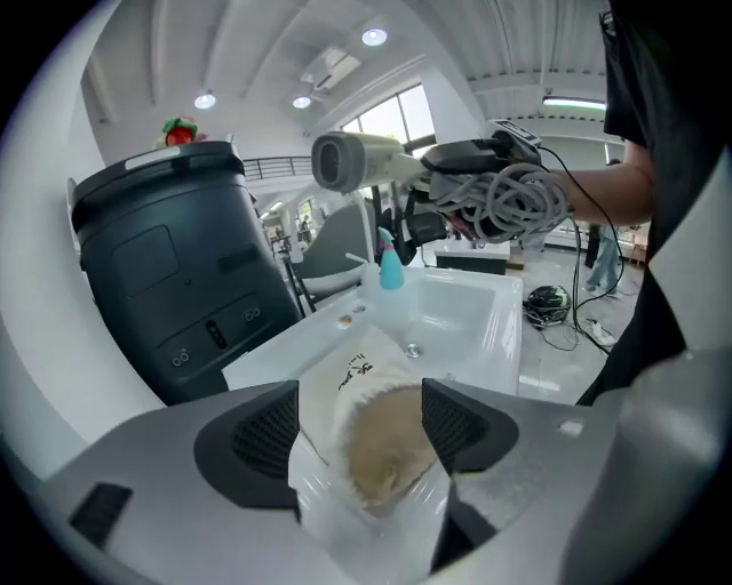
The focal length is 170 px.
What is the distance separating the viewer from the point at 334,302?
52.2 cm

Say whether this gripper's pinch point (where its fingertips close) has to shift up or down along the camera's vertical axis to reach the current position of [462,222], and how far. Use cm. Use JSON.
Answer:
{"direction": "up", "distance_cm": 14.3}

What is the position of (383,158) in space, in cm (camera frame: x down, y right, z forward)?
(-16.6, 2.4, 17.7)

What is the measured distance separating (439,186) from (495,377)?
0.283 meters

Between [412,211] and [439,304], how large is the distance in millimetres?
1088

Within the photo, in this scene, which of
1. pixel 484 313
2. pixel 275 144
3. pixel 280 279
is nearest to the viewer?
pixel 484 313

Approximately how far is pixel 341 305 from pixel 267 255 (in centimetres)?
28.7

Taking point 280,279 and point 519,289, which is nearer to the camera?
point 519,289

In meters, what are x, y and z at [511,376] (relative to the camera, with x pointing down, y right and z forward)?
(0.126, 0.228, 0.205)

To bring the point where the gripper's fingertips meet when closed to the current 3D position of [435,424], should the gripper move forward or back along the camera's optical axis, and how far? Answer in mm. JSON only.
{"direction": "back", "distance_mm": 40}

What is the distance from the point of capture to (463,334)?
0.519 m

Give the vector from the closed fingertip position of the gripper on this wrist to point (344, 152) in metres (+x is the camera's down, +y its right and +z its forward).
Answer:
(-0.209, -0.029, 0.047)

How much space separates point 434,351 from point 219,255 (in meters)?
0.676

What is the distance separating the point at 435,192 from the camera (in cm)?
15.8

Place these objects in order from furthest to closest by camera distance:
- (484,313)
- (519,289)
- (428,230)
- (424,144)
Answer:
(424,144) → (428,230) → (484,313) → (519,289)

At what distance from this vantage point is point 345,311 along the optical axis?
0.500 meters

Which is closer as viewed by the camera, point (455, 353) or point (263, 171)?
point (455, 353)

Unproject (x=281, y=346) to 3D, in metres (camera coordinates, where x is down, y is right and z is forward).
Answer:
(0.124, -0.196, 0.380)

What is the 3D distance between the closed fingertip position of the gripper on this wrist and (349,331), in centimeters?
32.8

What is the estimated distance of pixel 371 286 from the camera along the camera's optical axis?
512 mm

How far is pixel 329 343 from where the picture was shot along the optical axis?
1.311 ft

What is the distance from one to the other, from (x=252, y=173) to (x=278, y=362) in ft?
21.518

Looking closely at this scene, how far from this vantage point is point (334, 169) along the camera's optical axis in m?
0.176

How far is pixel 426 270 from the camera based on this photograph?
2.165 feet

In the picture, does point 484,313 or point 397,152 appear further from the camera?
point 484,313

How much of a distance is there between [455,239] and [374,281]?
0.954 metres

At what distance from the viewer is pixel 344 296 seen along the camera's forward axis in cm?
54.5
